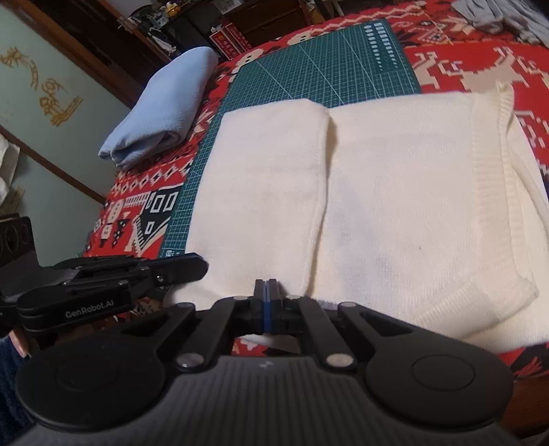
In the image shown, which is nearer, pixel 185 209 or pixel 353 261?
pixel 353 261

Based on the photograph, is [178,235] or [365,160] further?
[178,235]

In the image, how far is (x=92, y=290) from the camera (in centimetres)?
12.5

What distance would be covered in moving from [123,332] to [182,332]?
1.9 cm

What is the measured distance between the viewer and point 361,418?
0.035 meters

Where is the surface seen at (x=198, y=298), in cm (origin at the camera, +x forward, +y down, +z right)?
(18.4, 5.6, -5.1)

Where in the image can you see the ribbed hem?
(494, 191)

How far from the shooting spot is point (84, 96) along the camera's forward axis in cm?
115.3

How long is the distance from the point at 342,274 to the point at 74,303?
16.3 centimetres

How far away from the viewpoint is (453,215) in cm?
11.9

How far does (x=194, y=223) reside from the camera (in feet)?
0.725

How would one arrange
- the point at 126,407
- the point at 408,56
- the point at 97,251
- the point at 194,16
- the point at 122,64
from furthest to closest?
the point at 122,64, the point at 194,16, the point at 97,251, the point at 408,56, the point at 126,407

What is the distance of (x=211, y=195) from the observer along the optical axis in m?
0.220

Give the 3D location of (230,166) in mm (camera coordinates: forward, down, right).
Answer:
(221, -51, -30)

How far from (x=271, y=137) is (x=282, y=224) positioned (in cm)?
8.0

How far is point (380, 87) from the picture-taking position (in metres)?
0.218

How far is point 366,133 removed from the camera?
0.596ft

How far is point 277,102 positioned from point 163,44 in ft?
6.254
